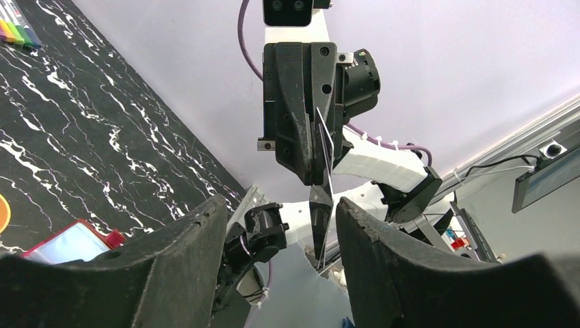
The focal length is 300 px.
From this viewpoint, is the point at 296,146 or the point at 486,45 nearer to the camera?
the point at 296,146

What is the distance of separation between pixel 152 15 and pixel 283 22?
613 millimetres

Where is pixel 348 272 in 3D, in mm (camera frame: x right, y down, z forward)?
(26, 42, 118)

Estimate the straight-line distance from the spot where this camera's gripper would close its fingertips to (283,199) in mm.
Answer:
708

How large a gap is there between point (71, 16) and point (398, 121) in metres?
0.808

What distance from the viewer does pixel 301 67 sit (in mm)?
238

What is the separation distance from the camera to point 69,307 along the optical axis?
0.045 meters

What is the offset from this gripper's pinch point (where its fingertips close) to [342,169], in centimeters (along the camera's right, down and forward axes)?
(8.6, -1.3, 28.0)

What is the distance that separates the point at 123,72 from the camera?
69.8 centimetres

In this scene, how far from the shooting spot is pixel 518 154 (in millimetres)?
685

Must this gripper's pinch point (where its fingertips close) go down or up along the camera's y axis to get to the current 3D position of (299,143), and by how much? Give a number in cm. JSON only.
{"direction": "up", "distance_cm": 3.5}

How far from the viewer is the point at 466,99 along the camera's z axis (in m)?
0.683

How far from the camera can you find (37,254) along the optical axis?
13.24 inches

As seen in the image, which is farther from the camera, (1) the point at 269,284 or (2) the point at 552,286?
(1) the point at 269,284

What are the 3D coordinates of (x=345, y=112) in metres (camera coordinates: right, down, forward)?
(0.075, -0.067, 0.362)

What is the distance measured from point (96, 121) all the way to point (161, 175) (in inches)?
5.97

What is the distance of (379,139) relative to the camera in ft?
1.503

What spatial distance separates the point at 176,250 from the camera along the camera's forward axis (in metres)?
0.080

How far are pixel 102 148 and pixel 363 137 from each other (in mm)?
442

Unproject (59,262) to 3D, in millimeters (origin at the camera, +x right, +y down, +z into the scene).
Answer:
(-270, 114, 350)

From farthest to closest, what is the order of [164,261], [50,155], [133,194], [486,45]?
1. [486,45]
2. [133,194]
3. [50,155]
4. [164,261]

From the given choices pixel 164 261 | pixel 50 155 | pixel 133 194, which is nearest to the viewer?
pixel 164 261

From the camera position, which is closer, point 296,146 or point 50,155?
point 296,146

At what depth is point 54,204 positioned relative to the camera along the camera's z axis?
15.49 inches

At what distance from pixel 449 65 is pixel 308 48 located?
0.555 meters

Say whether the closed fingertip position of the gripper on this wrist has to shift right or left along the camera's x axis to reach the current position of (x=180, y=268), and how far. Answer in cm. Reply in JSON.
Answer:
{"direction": "left", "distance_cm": 2.7}

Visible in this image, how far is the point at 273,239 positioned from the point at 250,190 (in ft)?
1.057
